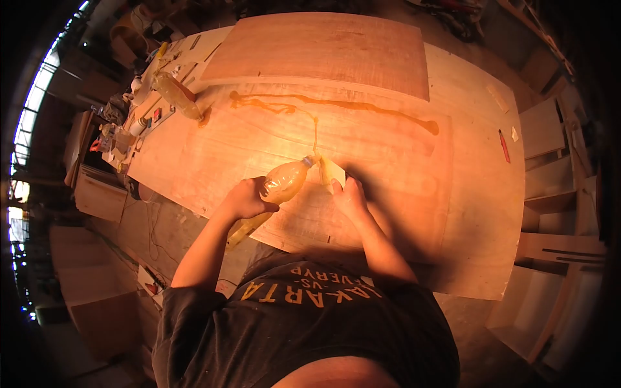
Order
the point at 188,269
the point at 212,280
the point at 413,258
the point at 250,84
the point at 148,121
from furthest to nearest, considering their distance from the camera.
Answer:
1. the point at 148,121
2. the point at 250,84
3. the point at 413,258
4. the point at 212,280
5. the point at 188,269

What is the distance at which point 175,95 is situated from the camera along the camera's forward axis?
664 millimetres

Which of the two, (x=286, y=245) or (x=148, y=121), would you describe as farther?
(x=148, y=121)

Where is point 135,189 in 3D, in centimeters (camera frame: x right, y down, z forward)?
(-177.0, -6.2, 146.9)

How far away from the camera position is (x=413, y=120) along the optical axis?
0.67 metres

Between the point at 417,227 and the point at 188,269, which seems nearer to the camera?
the point at 188,269

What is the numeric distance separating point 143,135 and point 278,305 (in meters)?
1.38

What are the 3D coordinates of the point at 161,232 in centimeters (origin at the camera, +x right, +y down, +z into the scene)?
(-169.2, 42.2, 180.7)

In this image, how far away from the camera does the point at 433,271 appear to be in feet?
1.94

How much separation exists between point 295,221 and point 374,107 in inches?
21.08

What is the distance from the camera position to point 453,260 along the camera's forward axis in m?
0.58

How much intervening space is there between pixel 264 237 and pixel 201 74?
1026 mm

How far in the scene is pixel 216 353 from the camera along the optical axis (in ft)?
0.48

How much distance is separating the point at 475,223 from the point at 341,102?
742 millimetres

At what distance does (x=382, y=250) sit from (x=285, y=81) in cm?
78.8

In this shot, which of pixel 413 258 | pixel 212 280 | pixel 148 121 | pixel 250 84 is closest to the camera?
pixel 212 280

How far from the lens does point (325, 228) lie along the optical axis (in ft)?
2.23

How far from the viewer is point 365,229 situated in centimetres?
44.4

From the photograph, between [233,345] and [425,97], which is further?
[425,97]

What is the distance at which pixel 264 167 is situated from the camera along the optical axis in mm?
745

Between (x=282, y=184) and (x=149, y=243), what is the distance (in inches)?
95.40

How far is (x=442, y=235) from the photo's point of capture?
0.60 metres

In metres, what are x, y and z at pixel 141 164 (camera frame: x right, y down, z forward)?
(-1.046, -0.198, 0.913)
